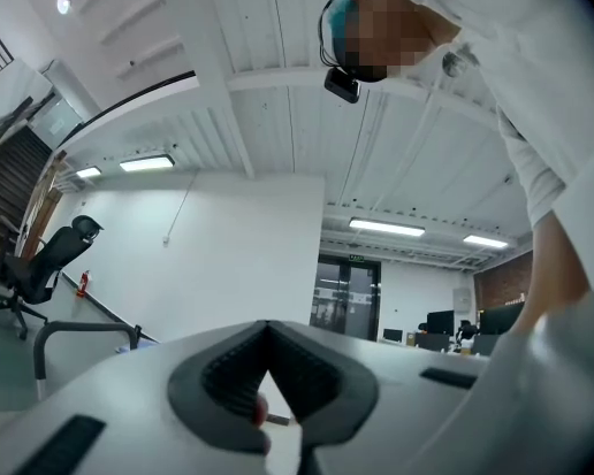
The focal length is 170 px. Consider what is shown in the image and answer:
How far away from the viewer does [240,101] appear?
54.08 inches

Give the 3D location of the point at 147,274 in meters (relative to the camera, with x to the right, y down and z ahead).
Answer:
(-1.831, 0.473, 1.663)

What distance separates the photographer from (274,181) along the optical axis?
7.221 ft

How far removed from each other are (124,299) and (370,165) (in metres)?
3.530

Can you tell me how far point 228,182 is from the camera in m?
2.194

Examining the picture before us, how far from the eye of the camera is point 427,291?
4.010 m

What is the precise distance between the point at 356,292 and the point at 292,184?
10.406 ft

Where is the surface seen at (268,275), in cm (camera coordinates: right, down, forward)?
(-28.3, 39.1, 173.2)

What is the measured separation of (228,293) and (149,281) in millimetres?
1093

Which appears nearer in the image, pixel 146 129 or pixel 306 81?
pixel 306 81

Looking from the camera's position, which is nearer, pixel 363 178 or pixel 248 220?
pixel 248 220

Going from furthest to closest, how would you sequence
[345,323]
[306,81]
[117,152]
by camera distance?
[345,323] > [117,152] > [306,81]

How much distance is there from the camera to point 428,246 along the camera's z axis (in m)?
3.478

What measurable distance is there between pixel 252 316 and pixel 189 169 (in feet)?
7.840

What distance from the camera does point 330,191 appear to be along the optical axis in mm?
2540

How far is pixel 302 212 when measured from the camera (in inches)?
79.82

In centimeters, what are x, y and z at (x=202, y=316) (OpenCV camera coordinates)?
(-95.7, 83.3, 153.0)

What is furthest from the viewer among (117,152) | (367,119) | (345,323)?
(345,323)

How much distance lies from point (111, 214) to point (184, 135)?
204.9 centimetres

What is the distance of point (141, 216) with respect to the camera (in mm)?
1980

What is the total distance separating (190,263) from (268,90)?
198.2 cm

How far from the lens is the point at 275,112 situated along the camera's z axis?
58.44 inches

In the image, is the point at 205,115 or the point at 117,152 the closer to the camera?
the point at 205,115
